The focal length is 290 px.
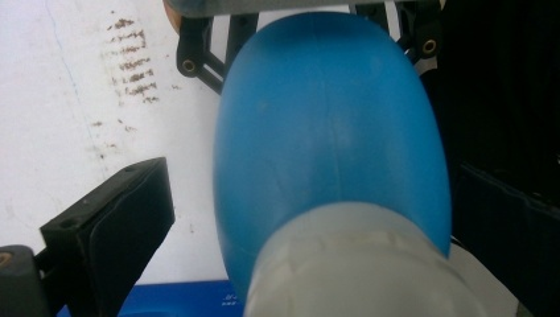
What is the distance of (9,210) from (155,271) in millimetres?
163

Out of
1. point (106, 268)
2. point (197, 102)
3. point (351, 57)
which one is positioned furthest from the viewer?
point (197, 102)

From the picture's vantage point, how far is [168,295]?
11.82 inches

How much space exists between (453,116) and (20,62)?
1.575 ft

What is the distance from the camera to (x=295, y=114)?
3.30 inches

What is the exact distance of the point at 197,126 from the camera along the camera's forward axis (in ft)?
0.876

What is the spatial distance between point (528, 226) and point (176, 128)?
0.850 feet

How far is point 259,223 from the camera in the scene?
0.269 ft

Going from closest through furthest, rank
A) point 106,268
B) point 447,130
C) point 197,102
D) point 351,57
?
point 106,268
point 351,57
point 197,102
point 447,130

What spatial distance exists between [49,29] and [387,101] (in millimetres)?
300

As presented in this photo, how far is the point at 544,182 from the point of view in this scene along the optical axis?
37.0 centimetres

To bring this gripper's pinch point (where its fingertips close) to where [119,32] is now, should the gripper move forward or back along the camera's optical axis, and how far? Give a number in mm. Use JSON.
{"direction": "forward", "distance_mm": 133}

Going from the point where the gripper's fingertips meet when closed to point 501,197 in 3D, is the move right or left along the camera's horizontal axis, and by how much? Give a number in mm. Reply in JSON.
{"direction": "right", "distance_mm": 46}

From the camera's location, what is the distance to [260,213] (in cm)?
8.2

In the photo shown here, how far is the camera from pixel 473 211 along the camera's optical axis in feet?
0.263

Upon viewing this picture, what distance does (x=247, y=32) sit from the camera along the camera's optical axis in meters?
0.114

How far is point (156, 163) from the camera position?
0.088 m

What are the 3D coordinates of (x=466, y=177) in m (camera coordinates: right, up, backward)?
(0.053, -0.005, -0.081)

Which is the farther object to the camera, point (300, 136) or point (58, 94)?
point (58, 94)

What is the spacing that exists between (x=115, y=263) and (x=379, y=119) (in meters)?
0.079

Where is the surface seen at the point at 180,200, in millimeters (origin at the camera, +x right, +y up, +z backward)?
(-101, -42, -289)

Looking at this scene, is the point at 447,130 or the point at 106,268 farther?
the point at 447,130

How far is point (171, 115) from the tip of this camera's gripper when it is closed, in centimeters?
19.4

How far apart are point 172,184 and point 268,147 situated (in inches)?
8.98

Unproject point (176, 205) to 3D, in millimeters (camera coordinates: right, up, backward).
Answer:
(-105, -47, -290)

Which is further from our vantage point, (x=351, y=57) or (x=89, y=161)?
(x=89, y=161)

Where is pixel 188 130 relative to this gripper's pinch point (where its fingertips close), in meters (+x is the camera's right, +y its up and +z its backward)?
(-0.096, 0.034, -0.155)
